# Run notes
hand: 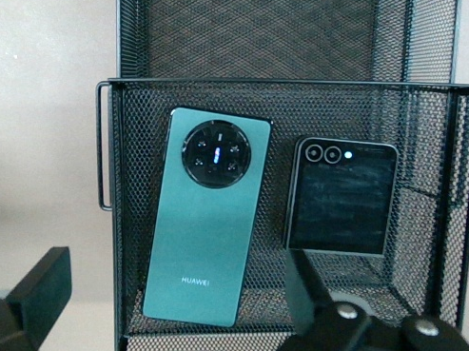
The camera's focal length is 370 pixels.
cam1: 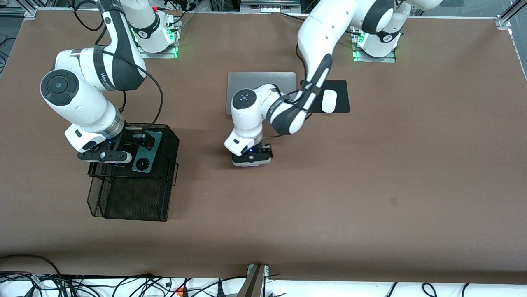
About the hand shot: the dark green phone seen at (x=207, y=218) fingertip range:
95 mm
